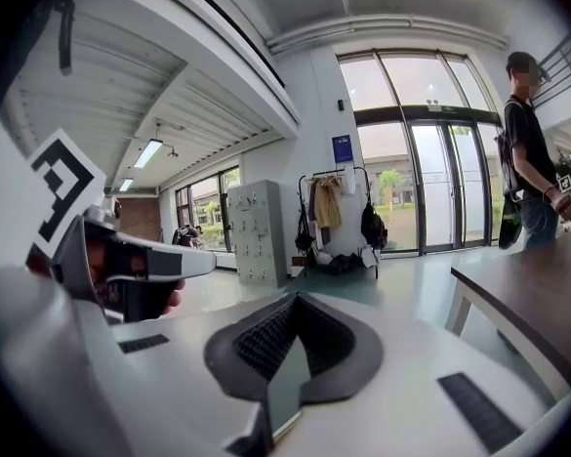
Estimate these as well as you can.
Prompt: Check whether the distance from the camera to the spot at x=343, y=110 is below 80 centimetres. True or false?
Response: false

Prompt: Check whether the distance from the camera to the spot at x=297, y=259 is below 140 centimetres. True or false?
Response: false

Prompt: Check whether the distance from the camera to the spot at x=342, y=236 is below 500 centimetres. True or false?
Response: true

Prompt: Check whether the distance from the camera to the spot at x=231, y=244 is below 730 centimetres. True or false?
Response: true

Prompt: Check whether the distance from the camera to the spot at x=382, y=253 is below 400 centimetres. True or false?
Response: true

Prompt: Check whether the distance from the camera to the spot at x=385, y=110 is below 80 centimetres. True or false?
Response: false

